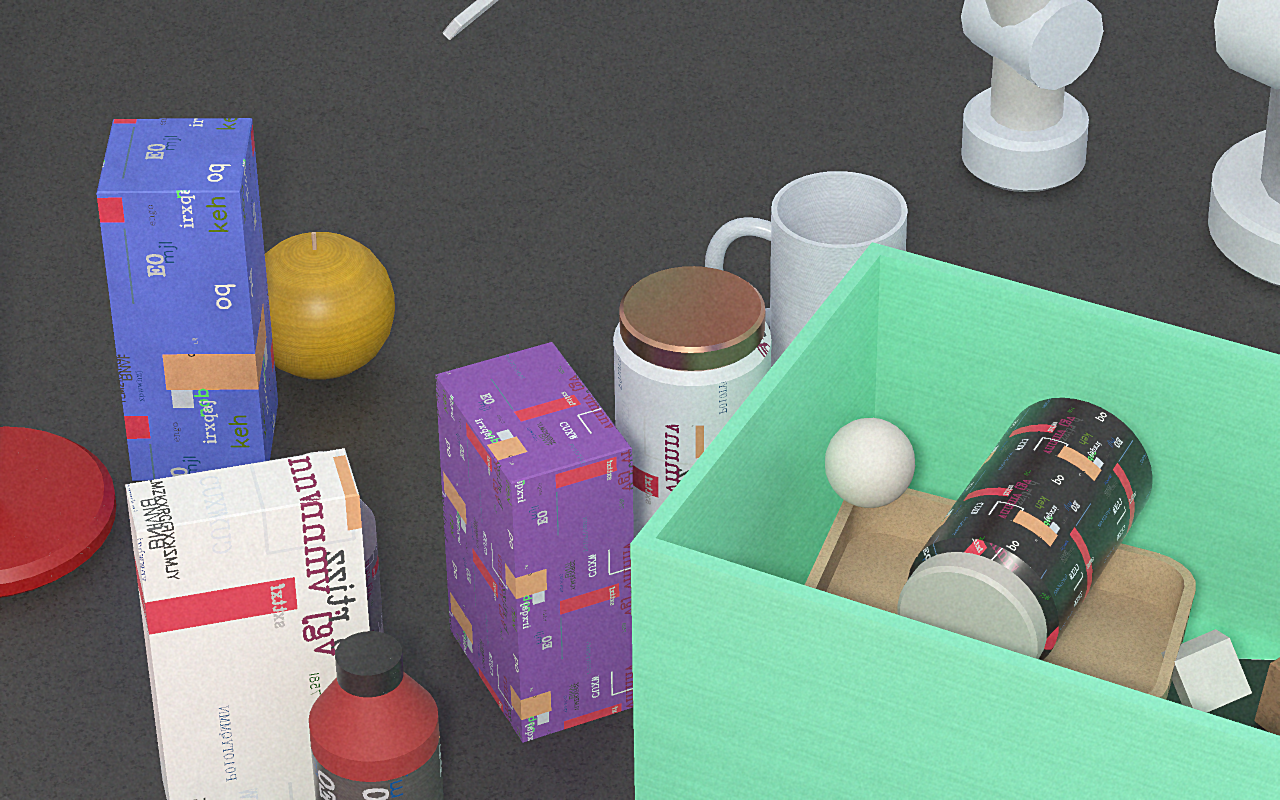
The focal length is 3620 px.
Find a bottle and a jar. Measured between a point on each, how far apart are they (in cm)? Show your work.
Bottle: at (374, 727), depth ~ 161.2 cm
Jar: at (1032, 529), depth ~ 162.9 cm
Difference in the image plane ~ 30.8 cm
Depth difference = 162.9 - 161.2 = 1.7 cm
Total distance = sqrt(difference in the image plane**2 + depth difference**2) = sqrt(30.8**2 + 1.7**2) = 30.8 cm
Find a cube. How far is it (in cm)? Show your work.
Pixel: (1208, 672)
Opposite edges: (1193, 639), (1220, 706)
Apparent size = sqrt((1220 - 1193)**2 + (706 - 639)**2) = 72 px
True size ~ 3.3 cm
Depth = focal length * true size / apparent size = 3620 * 3.3 / 72 = 165.9 cm
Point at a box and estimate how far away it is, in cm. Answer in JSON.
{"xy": [188, 294], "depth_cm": 184.0}
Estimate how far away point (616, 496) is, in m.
1.684
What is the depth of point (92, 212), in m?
2.116
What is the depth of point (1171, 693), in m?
1.756
